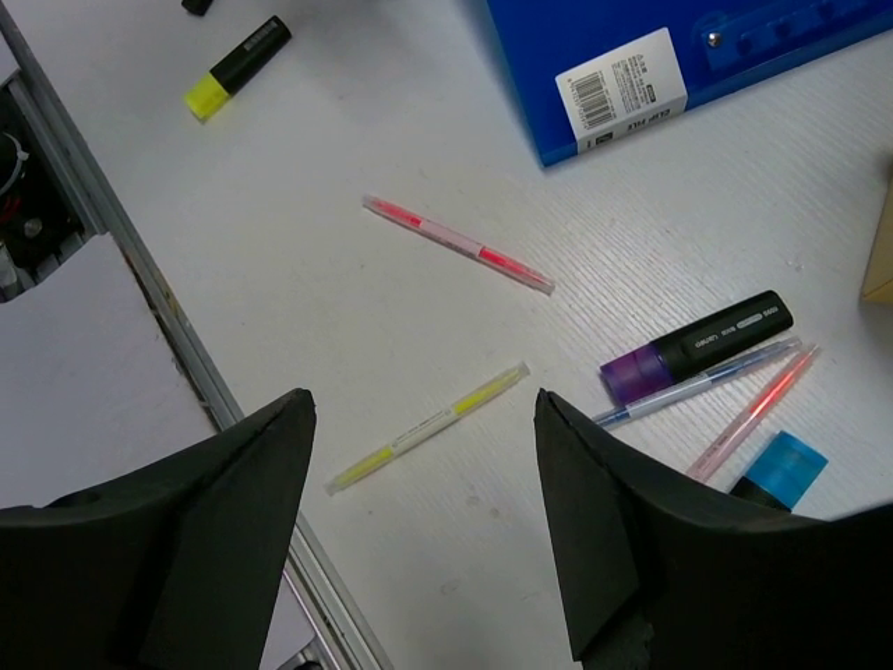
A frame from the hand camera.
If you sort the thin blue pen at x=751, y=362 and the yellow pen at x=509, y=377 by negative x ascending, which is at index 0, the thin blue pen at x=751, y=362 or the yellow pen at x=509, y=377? the thin blue pen
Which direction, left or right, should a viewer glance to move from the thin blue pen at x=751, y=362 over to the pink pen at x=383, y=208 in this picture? left
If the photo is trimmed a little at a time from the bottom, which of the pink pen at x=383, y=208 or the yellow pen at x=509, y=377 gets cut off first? the yellow pen
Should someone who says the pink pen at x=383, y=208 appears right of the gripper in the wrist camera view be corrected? yes
